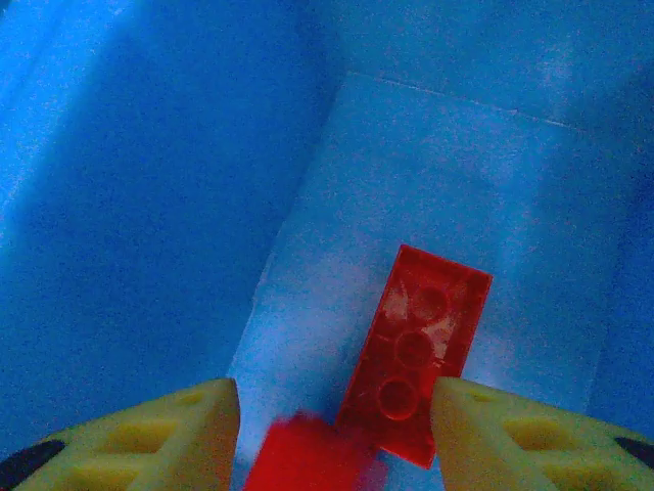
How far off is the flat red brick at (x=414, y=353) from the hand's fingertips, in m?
~0.043 m

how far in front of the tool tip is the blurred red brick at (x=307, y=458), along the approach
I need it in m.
~0.007 m

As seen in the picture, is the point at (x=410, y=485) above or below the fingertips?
below

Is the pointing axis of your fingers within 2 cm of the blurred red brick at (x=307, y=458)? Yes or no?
no

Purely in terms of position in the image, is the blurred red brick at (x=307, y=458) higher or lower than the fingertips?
lower

